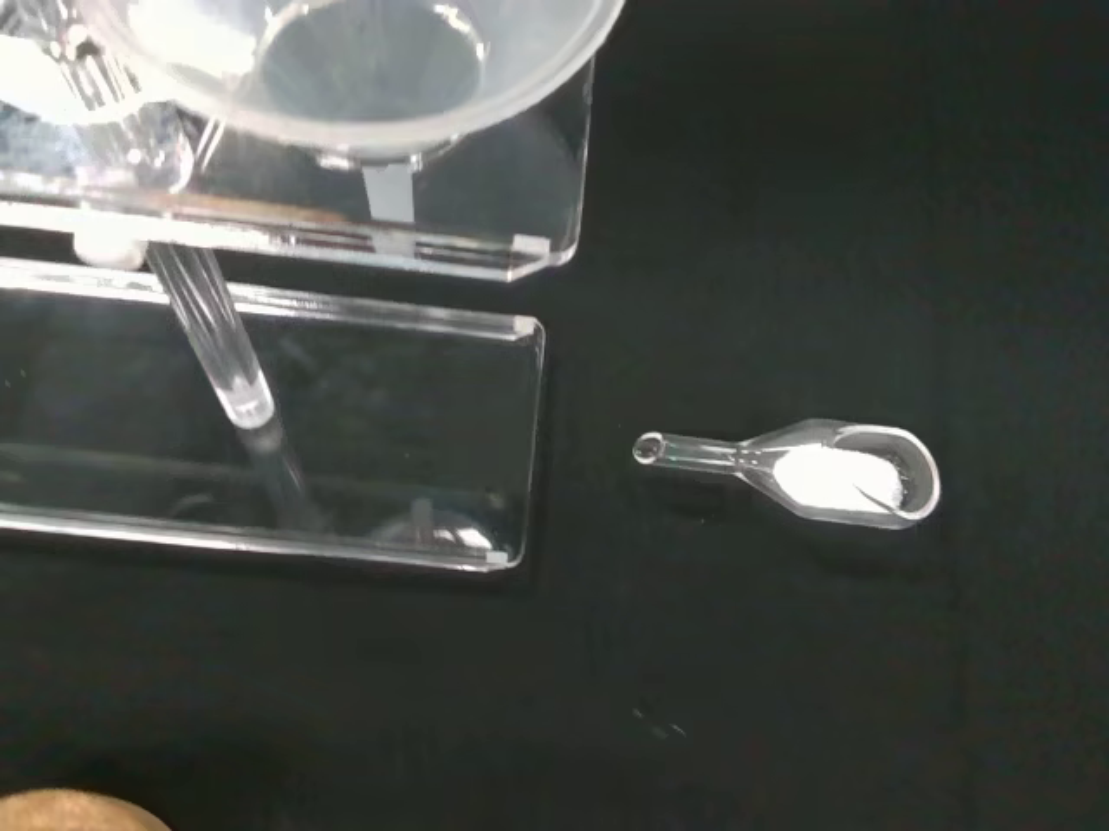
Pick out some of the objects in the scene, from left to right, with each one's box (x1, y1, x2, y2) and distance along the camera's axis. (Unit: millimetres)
- clear acrylic rack: [0, 62, 593, 573], 376 mm
- clear plastic bowl: [78, 0, 624, 158], 208 mm
- glass weighing scoop: [632, 419, 941, 530], 374 mm
- white powder: [773, 445, 905, 512], 373 mm

